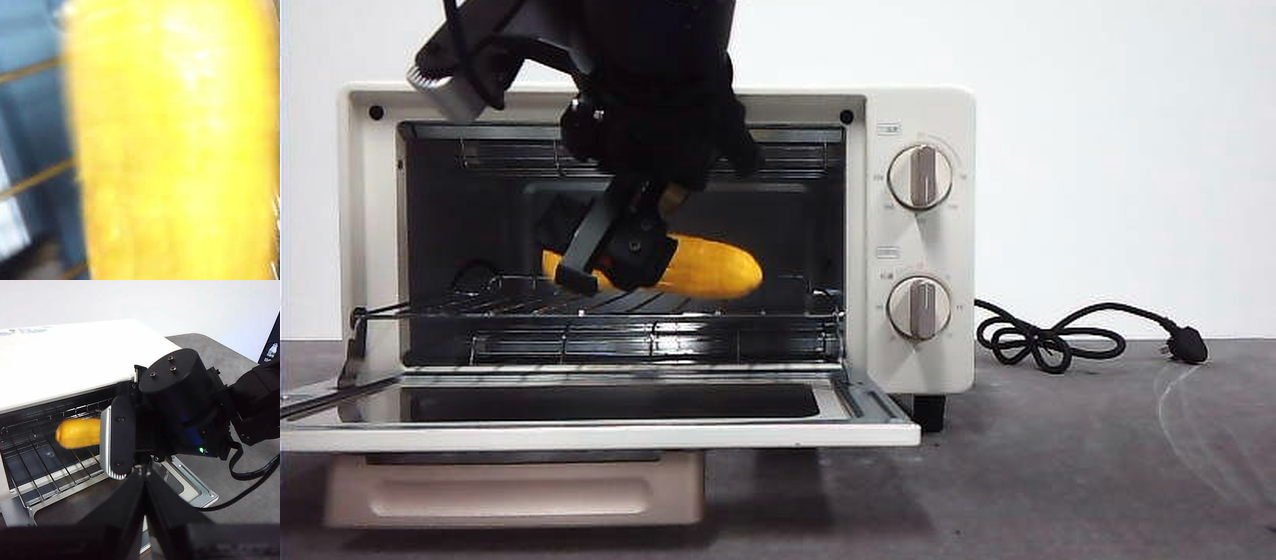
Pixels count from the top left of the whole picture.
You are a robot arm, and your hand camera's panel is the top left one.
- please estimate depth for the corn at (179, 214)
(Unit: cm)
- Approx. 13.0 centimeters
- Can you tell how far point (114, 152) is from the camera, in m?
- Approx. 0.134 meters
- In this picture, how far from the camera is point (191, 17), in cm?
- Approx. 12.9 centimeters
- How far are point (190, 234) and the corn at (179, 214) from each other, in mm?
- Approx. 4 millimeters
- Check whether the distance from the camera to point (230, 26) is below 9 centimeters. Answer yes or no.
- No
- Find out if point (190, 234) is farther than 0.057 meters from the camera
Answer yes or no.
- Yes
